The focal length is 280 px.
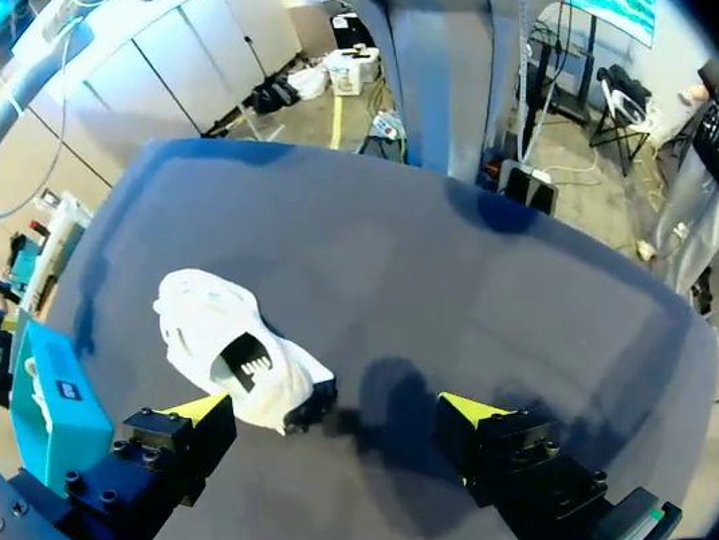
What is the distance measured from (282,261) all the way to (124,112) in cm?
207.6

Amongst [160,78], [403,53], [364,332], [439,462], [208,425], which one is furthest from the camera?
[160,78]

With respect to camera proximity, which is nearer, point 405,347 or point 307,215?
point 405,347

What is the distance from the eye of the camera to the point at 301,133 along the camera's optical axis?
1.778 m

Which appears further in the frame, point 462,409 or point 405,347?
point 405,347

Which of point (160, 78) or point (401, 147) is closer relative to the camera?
point (401, 147)

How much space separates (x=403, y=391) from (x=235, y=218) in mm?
374

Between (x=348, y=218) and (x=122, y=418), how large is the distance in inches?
20.40

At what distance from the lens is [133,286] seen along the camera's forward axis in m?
0.432

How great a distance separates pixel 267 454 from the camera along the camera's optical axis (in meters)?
0.272

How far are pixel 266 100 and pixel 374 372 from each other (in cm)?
232.9

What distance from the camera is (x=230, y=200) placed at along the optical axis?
0.467 m

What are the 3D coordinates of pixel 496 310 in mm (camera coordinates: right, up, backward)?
(163, -45, -305)

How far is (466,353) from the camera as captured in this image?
0.291m

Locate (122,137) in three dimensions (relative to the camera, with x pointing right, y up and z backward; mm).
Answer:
(-1666, 1010, -1344)

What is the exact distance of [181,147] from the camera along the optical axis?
62.3 cm

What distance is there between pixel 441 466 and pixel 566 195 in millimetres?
1568

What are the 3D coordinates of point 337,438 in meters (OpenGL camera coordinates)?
(-0.022, -0.184, -0.272)

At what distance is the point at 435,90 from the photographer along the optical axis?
534 millimetres

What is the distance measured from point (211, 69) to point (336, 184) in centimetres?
220.4

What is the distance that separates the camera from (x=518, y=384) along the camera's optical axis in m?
0.263

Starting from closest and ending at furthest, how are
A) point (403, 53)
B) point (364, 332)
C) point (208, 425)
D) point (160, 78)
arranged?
point (208, 425) < point (364, 332) < point (403, 53) < point (160, 78)

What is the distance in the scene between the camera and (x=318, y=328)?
33.4 cm
